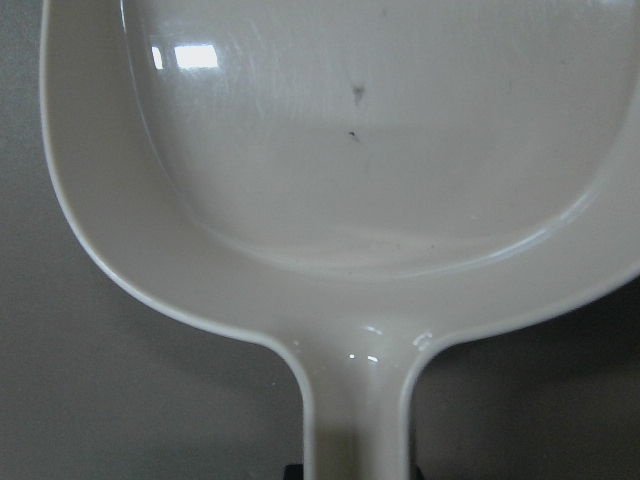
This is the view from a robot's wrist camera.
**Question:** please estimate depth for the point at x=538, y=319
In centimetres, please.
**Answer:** 13.0 cm

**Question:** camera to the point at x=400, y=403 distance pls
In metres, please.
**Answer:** 0.131 m

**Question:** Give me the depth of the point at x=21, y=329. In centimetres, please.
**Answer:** 21.3 cm

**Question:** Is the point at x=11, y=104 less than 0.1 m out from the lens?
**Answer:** No

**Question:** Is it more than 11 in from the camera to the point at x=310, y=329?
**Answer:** No

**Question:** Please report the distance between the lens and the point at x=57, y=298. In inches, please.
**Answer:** 8.3 in

